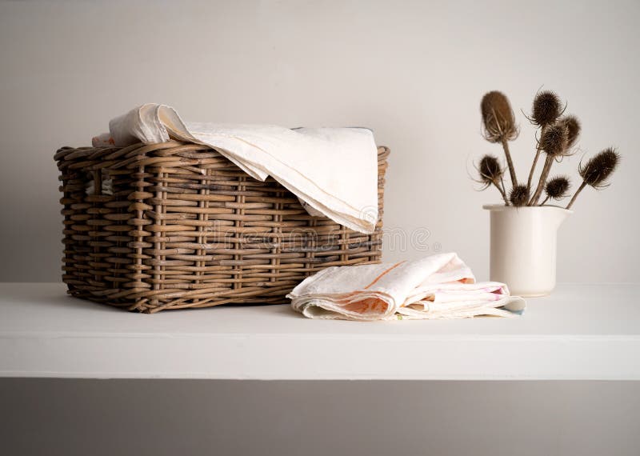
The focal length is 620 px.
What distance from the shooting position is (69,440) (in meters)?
1.22

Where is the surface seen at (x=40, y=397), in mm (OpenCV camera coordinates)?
(-560, 339, 1236)

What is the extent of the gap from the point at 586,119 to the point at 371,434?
79 cm

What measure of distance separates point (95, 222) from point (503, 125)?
2.11 feet

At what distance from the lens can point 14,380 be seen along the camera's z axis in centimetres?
123

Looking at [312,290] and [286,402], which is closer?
[312,290]

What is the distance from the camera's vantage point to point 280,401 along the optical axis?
124cm

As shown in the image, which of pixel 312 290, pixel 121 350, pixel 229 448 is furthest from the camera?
pixel 229 448

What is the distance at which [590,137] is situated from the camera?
1.29 metres

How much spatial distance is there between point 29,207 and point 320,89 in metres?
0.63

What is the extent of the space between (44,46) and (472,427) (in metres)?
1.15

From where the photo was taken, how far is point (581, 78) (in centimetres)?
129

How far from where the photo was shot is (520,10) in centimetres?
128

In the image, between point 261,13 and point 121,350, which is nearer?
point 121,350

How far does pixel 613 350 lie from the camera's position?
65cm

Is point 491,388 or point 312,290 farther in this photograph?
point 491,388

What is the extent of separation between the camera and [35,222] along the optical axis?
1237 millimetres

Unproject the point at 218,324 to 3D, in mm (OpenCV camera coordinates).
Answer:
(-114, 108, 689)

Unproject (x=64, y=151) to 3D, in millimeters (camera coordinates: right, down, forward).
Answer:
(-360, -108, 870)

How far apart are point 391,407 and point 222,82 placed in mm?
740

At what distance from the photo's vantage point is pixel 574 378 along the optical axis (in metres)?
0.64

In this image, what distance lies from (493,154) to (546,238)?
363mm

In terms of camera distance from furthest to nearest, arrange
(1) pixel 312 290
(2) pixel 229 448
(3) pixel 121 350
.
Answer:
(2) pixel 229 448 → (1) pixel 312 290 → (3) pixel 121 350
